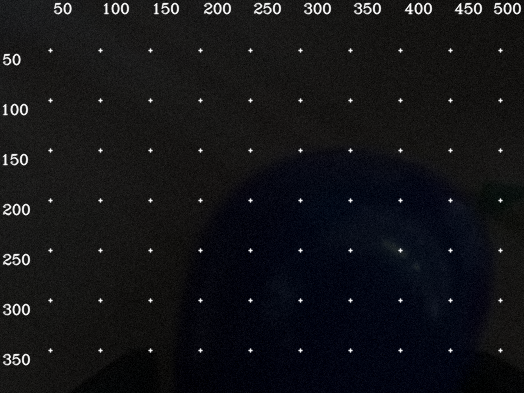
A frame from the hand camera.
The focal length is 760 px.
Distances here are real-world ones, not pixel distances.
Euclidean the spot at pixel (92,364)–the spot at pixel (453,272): 0.06m
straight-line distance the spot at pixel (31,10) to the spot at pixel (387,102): 0.05m
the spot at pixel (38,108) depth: 0.11m
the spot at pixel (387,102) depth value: 0.11m
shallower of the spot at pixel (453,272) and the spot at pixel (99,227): the spot at pixel (453,272)
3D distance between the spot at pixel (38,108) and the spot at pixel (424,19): 0.06m
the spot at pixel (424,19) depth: 0.11m
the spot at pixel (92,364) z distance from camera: 0.11m
